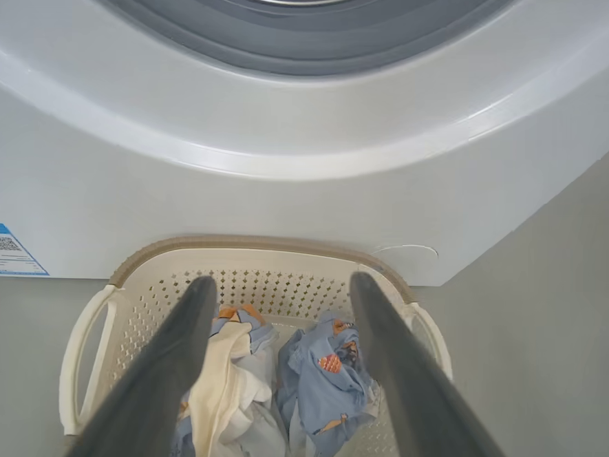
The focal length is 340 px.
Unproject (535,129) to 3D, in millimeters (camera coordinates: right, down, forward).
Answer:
(171, -73, 253)

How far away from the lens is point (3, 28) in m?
0.164

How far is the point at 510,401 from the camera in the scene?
0.445m

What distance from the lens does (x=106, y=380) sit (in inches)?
10.21

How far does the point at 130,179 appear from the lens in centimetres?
25.4

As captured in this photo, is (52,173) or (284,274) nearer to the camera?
(52,173)

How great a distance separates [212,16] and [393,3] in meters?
0.108

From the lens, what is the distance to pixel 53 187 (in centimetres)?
25.0

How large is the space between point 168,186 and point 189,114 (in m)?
0.064

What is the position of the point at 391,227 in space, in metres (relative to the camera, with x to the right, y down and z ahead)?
(0.088, -0.001, 0.350)

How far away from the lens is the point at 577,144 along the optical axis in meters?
0.269

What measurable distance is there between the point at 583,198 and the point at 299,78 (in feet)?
2.595

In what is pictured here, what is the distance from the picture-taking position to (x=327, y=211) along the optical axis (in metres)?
0.317

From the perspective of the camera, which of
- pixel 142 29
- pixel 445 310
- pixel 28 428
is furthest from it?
pixel 445 310

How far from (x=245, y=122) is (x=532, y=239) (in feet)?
1.969

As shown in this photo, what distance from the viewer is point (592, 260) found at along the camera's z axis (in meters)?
0.628

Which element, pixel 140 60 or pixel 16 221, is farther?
pixel 16 221

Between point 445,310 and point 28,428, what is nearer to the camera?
point 28,428

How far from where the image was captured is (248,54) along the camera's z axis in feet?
0.647

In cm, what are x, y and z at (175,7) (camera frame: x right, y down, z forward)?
(-6.8, -11.7, 17.4)

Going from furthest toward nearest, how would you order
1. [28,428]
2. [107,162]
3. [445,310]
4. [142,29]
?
[445,310] > [28,428] > [107,162] > [142,29]

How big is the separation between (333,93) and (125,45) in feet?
0.424

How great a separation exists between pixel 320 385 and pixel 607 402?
1.503ft
